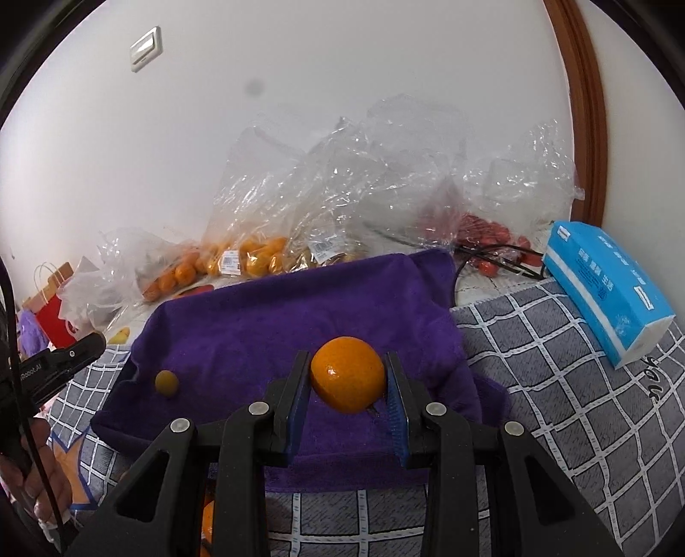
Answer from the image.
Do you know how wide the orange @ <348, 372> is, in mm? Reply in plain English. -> To grasp the orange @ <348, 372>, the gripper must open about 29 millimeters.
